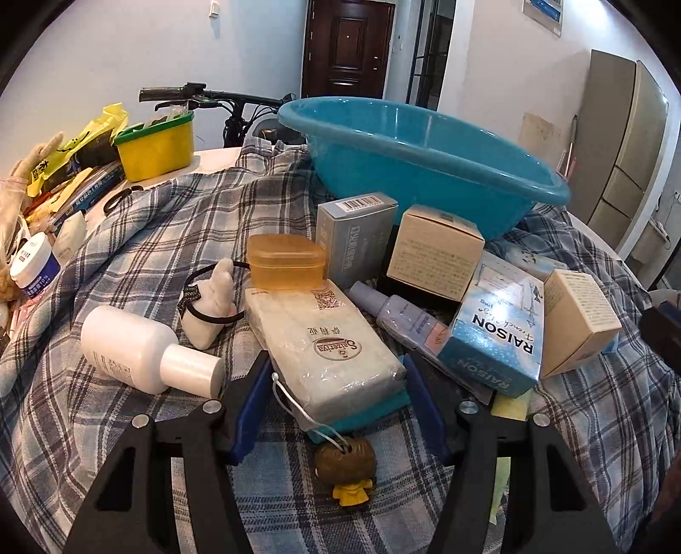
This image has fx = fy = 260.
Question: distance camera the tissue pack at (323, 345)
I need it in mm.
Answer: 108mm

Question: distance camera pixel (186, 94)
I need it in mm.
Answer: 365mm

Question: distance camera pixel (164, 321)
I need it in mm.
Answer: 144mm

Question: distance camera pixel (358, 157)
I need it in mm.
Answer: 179mm

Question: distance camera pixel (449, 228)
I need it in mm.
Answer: 137mm

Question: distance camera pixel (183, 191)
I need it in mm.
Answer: 247mm

